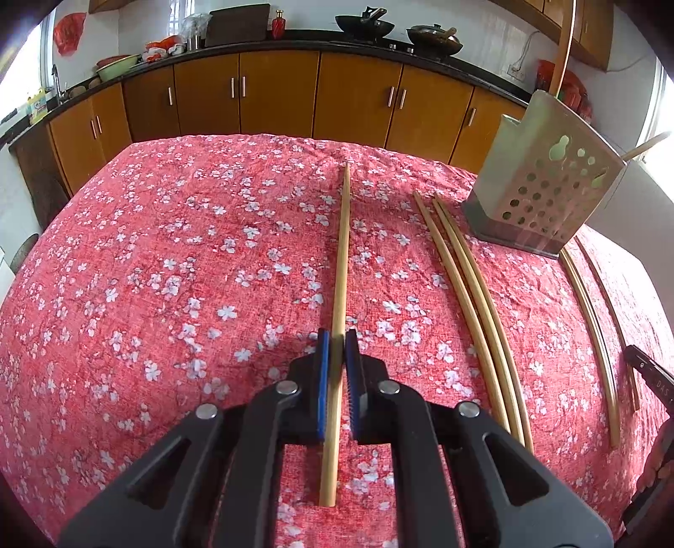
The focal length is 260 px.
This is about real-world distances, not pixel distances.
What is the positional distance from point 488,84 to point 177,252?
1.473 metres

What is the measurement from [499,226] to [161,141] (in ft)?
1.417

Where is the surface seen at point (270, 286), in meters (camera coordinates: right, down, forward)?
(-0.038, 0.007, 0.148)

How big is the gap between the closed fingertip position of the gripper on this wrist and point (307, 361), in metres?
0.038

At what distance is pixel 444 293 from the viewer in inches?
6.34

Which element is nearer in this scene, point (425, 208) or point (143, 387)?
point (143, 387)

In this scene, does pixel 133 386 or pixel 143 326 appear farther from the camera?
pixel 143 326

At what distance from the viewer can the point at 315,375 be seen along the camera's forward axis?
0.269 feet

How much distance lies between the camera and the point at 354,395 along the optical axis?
74 millimetres

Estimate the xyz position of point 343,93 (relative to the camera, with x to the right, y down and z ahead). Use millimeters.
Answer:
(33, -853, 1000)

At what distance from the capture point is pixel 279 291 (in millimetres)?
147

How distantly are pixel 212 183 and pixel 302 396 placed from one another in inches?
8.23

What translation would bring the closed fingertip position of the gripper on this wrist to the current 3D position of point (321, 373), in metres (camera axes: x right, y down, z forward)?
(-0.005, -0.001, -0.047)

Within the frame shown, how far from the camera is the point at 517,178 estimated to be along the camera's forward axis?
155 millimetres

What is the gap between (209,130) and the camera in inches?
43.95

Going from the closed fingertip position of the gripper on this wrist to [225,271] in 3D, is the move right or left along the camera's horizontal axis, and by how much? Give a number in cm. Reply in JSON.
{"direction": "left", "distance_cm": 6.8}

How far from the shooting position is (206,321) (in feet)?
0.418

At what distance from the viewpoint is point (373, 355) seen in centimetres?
12.9

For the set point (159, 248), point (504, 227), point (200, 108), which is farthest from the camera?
point (200, 108)

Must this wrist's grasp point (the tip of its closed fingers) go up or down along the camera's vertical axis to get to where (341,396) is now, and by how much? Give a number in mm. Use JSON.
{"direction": "down", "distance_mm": 22}

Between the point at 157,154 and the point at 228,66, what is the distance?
1.072 metres

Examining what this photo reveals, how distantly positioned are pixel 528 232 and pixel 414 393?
0.702 ft

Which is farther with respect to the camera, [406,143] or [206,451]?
[406,143]

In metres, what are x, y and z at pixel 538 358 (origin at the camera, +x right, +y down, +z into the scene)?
(0.143, 0.059, 0.134)

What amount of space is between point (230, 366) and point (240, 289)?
1.85 inches

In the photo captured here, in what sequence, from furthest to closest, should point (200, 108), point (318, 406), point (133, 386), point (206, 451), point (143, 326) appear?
point (200, 108) > point (143, 326) > point (133, 386) > point (318, 406) > point (206, 451)

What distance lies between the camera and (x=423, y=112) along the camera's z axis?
3.444 ft
